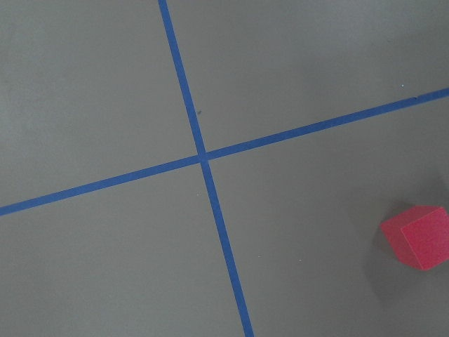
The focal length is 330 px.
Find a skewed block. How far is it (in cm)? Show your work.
Pixel: (417, 233)
Edges: (408, 210), (436, 265)
Apparent size = √((436 - 408)² + (265 - 210)²) = 62 px
True size ≈ 6.4 cm
Distance = focal length · true size / apparent size = 330 · 6.4 / 62 = 34.1 cm
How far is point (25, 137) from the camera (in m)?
0.401
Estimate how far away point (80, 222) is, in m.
0.390
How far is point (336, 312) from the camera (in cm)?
37.4
